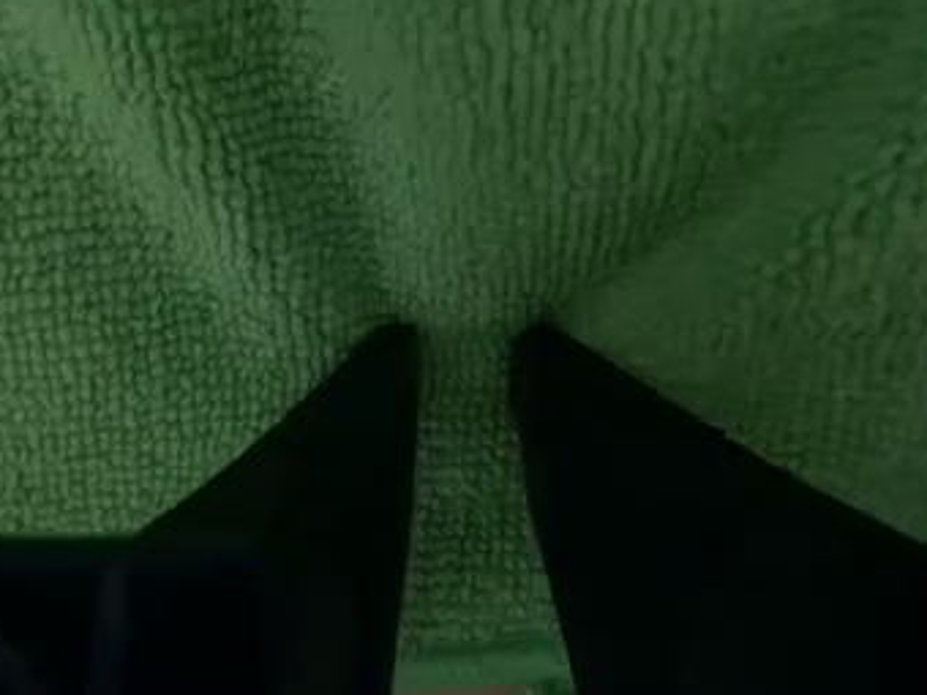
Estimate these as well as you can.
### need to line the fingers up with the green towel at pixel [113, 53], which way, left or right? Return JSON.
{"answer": "left"}

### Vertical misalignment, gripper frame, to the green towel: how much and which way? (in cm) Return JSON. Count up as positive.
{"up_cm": 4.1}

